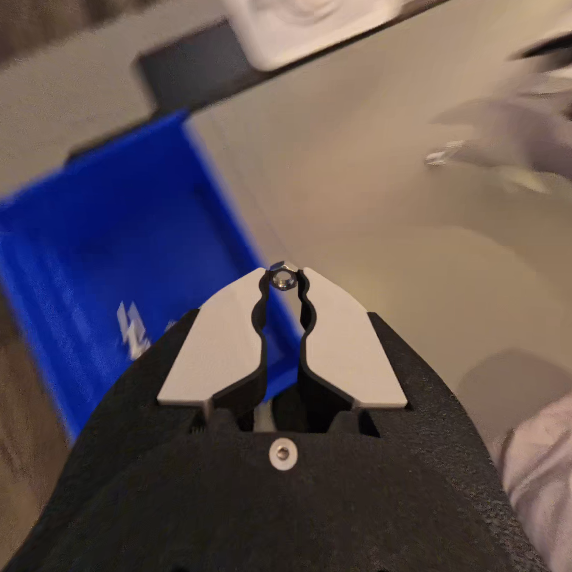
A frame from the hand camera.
The spot at pixel 480,220 has a depth from the camera of 0.337m.
The spot at pixel 506,384 has a depth from the camera of 0.316m.
The spot at pixel 546,121 has a depth from the camera of 0.353m.
